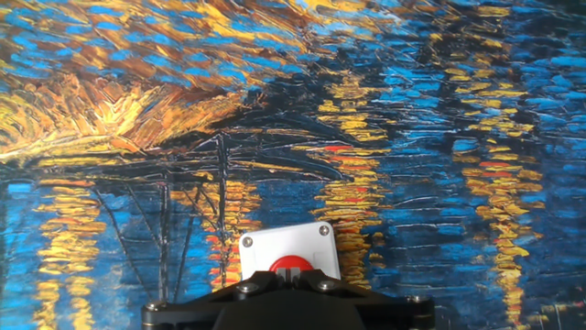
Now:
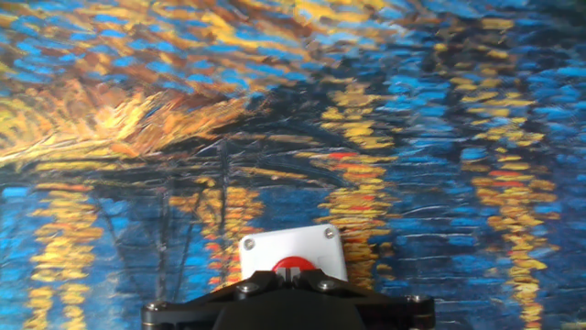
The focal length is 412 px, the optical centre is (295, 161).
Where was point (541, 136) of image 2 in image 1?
[531, 126]
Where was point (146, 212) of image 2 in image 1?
[148, 206]
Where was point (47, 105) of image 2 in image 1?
[46, 101]
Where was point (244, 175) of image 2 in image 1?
[242, 169]
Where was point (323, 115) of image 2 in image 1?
[319, 109]
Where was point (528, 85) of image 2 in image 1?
[520, 75]
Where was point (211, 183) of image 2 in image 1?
[210, 177]
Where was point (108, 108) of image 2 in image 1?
[107, 103]
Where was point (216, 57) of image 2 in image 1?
[212, 49]
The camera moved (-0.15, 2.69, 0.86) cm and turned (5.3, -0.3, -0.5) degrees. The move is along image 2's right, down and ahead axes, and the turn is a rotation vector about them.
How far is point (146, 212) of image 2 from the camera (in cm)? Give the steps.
Same point in image 1: (148, 206)
Lens distortion: small
With the camera's turn undone = (148, 206) rotated by (-5.3, 0.3, 0.5) degrees = (148, 244)
Disparity in y = 244 - 212 = 32 px
Pixels from centre = 244 - 161 = 83 px
Depth = (focal length * move down - pixels from centre * move ahead) / disparity = (412 * 2.69 - 83 * 0.86) / 32 = (1108.28 - 71.38) / 32 = 1036.9 / 32 = 32.4 cm
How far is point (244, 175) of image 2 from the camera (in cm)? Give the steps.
Same point in image 1: (242, 169)
Lens distortion: small
With the camera's turn undone = (242, 169) rotated by (-5.3, 0.3, 0.5) degrees = (244, 207)
Disparity in y = 207 - 175 = 32 px
Pixels from centre = 207 - 161 = 46 px
Depth = (focal length * move down - pixels from centre * move ahead) / disparity = (412 * 2.69 - 46 * 0.86) / 32 = (1108.28 - 39.56) / 32 = 1068.72 / 32 = 33.4 cm
